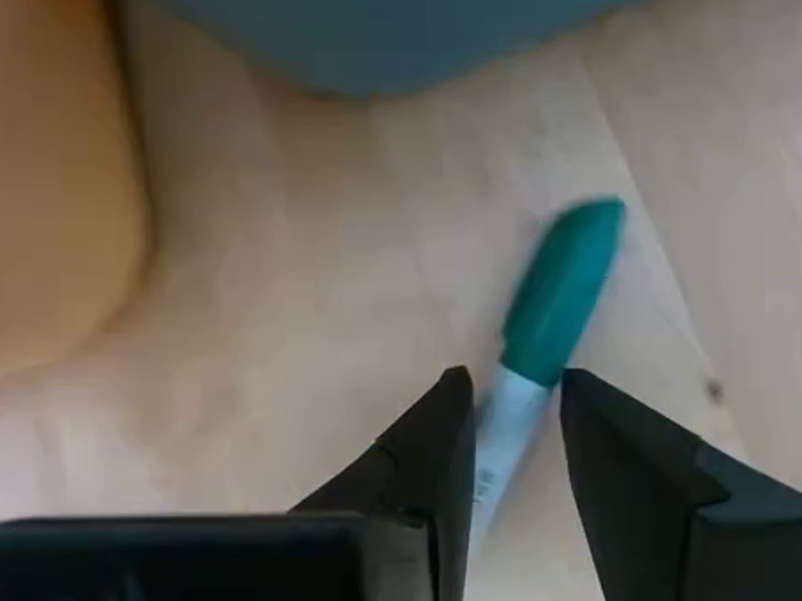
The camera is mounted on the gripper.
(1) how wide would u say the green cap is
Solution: 15 millimetres
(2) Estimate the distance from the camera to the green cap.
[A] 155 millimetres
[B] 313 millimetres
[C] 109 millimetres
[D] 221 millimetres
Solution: C
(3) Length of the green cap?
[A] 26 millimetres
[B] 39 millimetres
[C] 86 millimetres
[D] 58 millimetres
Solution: B
